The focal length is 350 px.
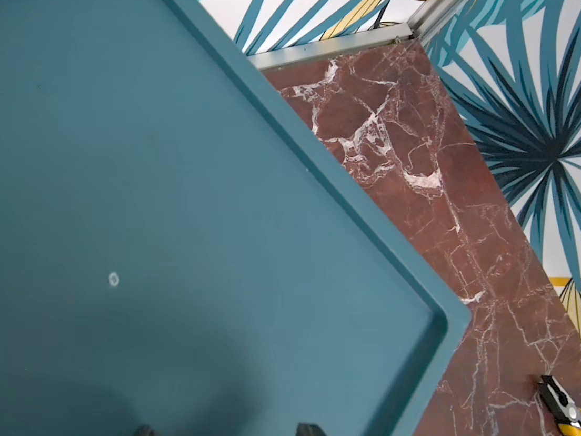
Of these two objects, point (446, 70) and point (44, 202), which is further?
point (446, 70)

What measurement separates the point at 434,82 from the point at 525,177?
196 mm

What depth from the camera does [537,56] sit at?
22.30 inches

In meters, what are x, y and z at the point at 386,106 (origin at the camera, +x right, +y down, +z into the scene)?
(0.125, -0.143, 0.529)

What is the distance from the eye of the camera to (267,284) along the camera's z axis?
12.0 cm

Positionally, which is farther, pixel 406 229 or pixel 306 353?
pixel 406 229

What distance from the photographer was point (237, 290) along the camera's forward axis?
0.376 feet

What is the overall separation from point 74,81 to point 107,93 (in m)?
0.01

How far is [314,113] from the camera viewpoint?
18.33 inches

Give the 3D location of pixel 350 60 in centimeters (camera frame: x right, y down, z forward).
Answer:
(7.6, -20.2, 52.4)

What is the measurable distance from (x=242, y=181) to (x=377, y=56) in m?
0.49

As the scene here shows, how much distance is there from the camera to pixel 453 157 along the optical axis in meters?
0.56

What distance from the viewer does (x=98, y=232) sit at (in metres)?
0.10

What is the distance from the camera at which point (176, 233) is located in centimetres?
11.1

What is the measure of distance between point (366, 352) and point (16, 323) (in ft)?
0.36

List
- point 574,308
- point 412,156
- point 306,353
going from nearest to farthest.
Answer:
1. point 306,353
2. point 412,156
3. point 574,308

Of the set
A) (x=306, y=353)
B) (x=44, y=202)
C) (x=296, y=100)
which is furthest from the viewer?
(x=296, y=100)

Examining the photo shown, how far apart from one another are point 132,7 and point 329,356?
0.464 feet

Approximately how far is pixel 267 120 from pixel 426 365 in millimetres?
104

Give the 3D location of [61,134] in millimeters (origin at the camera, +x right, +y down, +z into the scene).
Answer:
(-73, -25, 102)

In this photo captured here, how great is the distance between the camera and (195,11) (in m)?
0.14

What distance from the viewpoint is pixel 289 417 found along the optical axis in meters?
0.11

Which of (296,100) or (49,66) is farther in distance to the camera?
(296,100)
